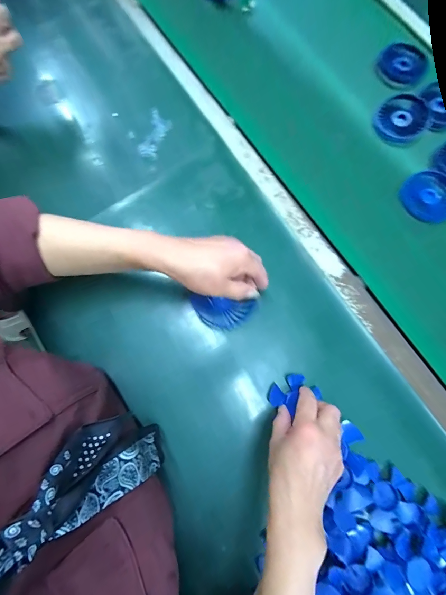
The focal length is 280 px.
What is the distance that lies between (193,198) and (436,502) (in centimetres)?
53.8

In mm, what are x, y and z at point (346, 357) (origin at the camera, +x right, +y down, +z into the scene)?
(182, 89, 408)

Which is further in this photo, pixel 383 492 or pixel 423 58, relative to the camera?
pixel 423 58

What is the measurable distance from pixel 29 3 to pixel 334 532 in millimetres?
1003

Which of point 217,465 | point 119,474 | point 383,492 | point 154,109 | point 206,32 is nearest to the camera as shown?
point 119,474

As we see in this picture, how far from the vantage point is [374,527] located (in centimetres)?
34.4

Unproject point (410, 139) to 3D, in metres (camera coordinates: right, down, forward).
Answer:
(0.322, -0.272, 0.476)

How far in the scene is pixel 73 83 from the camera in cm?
49.5

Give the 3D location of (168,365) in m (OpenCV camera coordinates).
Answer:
(-0.082, 0.102, 0.418)

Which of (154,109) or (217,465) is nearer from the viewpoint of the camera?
(217,465)

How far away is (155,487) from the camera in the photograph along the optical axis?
0.274m

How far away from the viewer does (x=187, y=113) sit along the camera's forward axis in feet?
1.513

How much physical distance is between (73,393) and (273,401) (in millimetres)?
243

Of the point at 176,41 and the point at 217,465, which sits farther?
the point at 176,41

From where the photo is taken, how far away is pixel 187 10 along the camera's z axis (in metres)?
0.540

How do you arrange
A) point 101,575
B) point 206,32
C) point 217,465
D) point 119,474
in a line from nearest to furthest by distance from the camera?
1. point 101,575
2. point 119,474
3. point 217,465
4. point 206,32

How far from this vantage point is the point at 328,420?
31.4cm

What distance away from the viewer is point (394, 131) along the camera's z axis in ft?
1.591

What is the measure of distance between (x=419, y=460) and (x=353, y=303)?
0.220 meters

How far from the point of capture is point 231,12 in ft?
1.744

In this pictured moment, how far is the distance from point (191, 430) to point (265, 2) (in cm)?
78.0

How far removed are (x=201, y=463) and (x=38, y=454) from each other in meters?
0.261

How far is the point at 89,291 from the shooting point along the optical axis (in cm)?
42.9
